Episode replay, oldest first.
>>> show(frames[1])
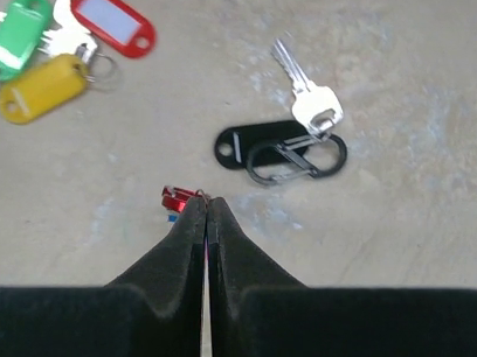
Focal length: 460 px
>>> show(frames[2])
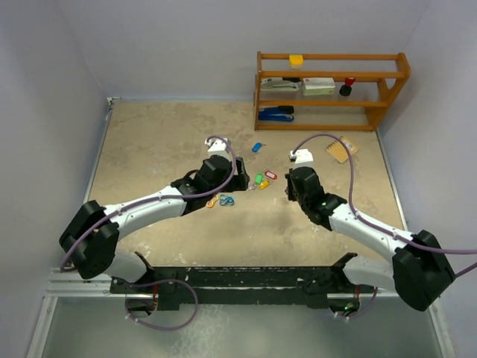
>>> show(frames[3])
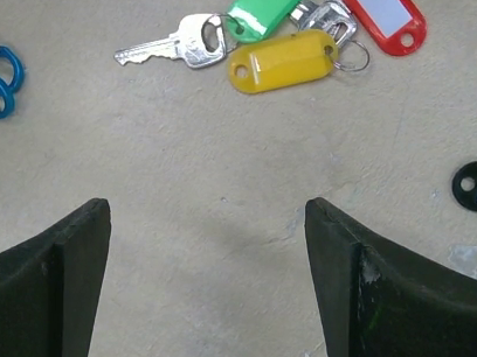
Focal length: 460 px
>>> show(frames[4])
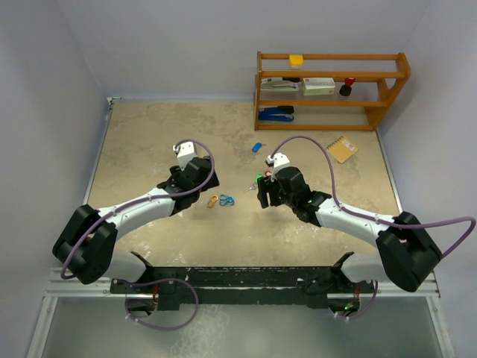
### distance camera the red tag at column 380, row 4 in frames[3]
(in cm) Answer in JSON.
{"value_cm": 20.0}

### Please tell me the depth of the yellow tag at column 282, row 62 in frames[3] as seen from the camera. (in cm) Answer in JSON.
{"value_cm": 20.3}

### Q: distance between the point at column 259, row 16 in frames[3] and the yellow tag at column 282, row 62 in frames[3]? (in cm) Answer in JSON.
{"value_cm": 2.3}

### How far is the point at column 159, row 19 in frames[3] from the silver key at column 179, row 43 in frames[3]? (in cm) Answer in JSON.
{"value_cm": 1.6}

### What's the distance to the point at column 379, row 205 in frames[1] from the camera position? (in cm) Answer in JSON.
{"value_cm": 24.2}

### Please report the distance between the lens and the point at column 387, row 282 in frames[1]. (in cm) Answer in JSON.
{"value_cm": 24.2}

